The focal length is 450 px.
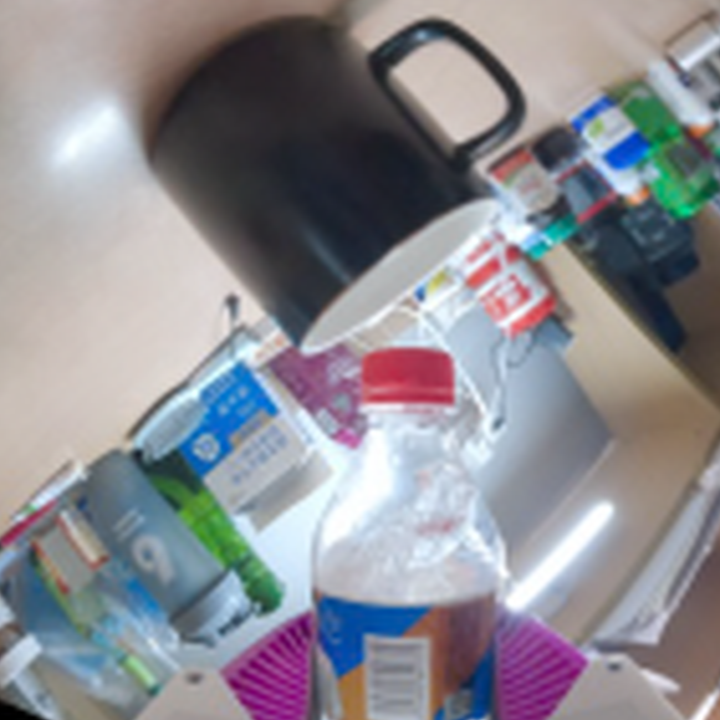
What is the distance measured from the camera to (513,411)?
78.8 centimetres

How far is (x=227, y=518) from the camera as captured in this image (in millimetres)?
499

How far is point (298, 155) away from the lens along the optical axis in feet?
0.391

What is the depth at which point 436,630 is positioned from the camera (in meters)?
0.085

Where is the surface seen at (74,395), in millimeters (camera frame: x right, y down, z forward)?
(-196, 16, 258)

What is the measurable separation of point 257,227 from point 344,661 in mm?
121

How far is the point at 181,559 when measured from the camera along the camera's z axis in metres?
0.388

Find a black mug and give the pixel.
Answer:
(303, 150)

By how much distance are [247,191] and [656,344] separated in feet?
2.087

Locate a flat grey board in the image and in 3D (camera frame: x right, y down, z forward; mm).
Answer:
(548, 431), at (360, 130, 793)

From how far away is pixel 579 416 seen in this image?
2.668 ft

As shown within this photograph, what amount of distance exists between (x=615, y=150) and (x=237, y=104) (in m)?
0.462

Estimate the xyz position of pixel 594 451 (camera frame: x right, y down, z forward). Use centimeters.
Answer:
(47.5, 17.6, 80.2)

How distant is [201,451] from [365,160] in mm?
437

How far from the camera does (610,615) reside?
0.363 m

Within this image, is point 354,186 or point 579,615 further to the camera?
point 579,615

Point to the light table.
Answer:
(38, 165)

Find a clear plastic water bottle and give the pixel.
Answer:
(400, 574)

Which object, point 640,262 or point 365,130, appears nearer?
point 365,130

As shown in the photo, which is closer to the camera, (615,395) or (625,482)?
(625,482)

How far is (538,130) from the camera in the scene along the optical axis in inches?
16.97
